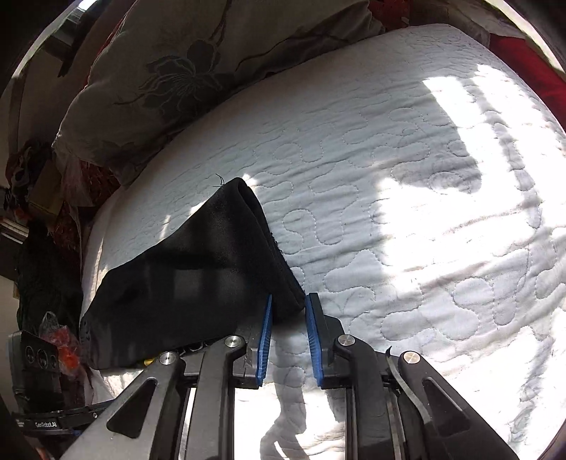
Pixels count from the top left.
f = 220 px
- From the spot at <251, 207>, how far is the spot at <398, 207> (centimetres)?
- Approx. 9.7 cm.
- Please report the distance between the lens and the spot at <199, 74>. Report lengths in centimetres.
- Approx. 22.2 cm.
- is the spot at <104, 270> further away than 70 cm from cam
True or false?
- False.
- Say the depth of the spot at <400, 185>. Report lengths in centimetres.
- Approx. 11.3 cm.
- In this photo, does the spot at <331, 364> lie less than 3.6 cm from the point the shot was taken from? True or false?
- False.
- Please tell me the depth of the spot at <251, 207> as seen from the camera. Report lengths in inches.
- Approx. 5.9 in.
